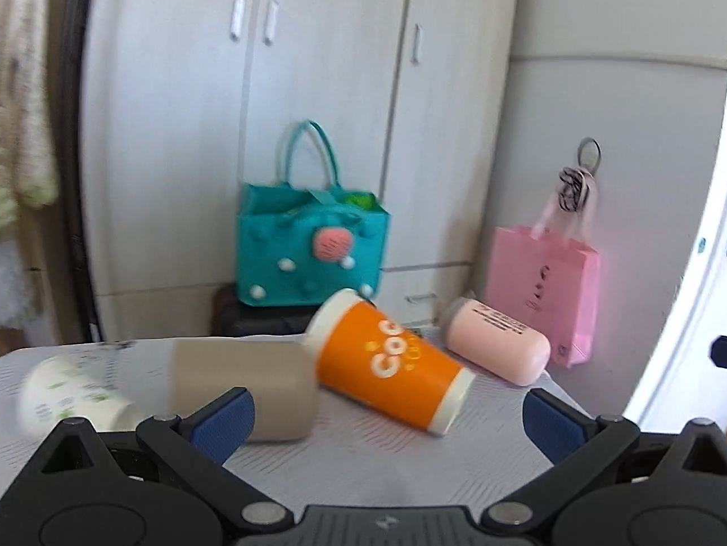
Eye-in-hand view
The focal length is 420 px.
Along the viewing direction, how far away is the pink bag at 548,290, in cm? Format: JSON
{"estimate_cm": 90.1}
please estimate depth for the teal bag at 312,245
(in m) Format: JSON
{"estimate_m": 0.768}
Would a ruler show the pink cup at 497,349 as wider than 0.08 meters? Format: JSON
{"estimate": false}
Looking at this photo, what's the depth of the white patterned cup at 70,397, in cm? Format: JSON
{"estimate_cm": 22.0}
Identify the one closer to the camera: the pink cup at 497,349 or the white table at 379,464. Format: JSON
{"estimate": "white table"}
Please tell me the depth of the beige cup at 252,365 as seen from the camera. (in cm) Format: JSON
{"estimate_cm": 28.1}
